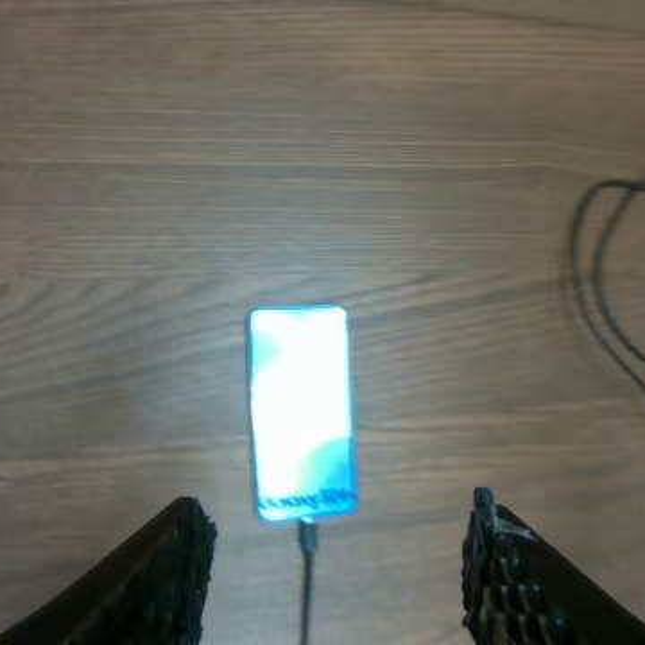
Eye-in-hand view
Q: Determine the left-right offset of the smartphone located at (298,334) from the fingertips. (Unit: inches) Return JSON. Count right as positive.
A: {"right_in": -1.4}
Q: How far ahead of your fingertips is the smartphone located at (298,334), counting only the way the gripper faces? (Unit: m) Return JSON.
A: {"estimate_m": 0.330}
